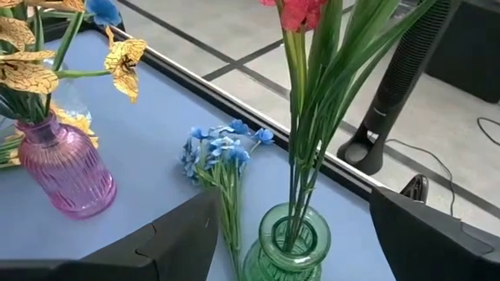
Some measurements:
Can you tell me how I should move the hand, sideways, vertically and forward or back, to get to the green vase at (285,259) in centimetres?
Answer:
Left 0.5 cm, then down 7.1 cm, then forward 4.9 cm
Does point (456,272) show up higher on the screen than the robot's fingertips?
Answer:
No
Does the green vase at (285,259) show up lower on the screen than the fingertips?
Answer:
Yes
